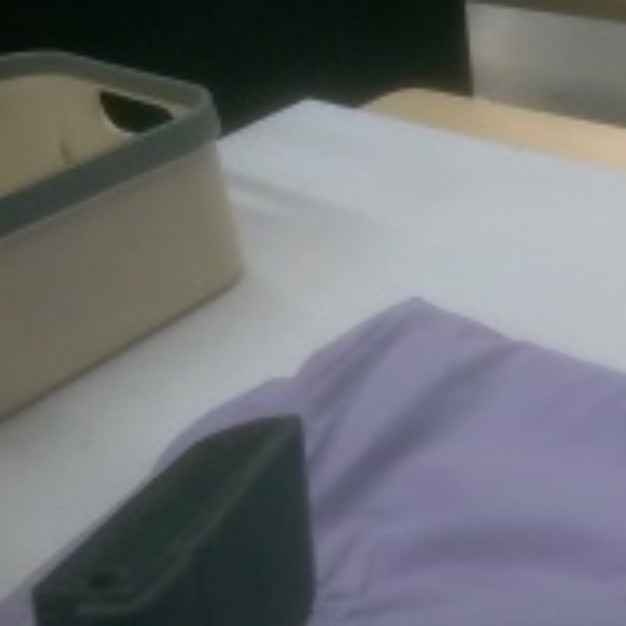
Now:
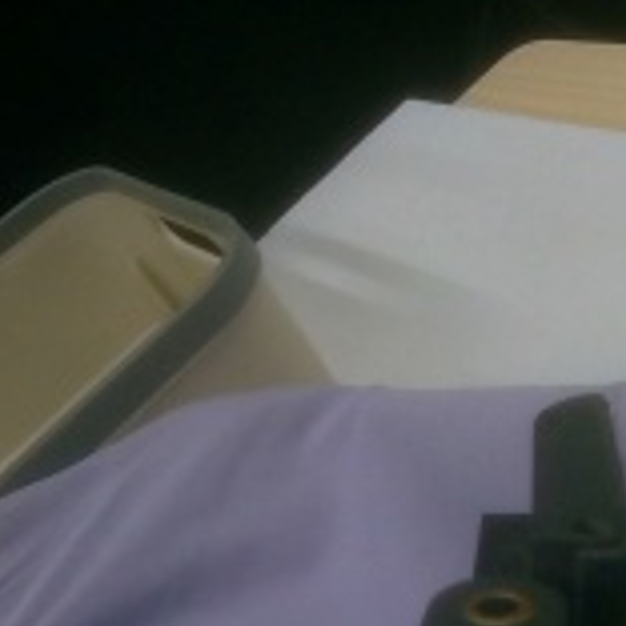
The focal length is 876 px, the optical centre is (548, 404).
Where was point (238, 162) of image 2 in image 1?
hidden
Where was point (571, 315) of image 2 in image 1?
[442, 234]
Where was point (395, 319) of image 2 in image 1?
[293, 225]
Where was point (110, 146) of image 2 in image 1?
out of view
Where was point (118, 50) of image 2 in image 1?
out of view
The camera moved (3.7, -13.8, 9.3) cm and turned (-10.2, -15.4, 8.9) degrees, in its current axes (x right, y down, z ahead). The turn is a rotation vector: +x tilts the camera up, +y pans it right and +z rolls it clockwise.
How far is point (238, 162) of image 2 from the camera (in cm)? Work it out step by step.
In image 1: hidden, so can't triangulate
Depth by eye ≈ 111.5 cm
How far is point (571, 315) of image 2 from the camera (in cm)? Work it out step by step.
In image 1: (442, 234)
Lens distortion: small
Without the rotation = (442, 234) rotated by (10.2, 15.4, -8.9) degrees = (640, 65)
Shift in y = 65 - 315 = -250 px
Pixels from centre = 65 - 404 = -339 px
Depth = (focal length · move down - pixels from centre · move ahead) / shift = (876 · (-13.8) - (-339) · 9.3) / (-250) = (-12088.8 - (-3152.7)) / (-250) = -8936.1 / (-250) = 35.7 cm
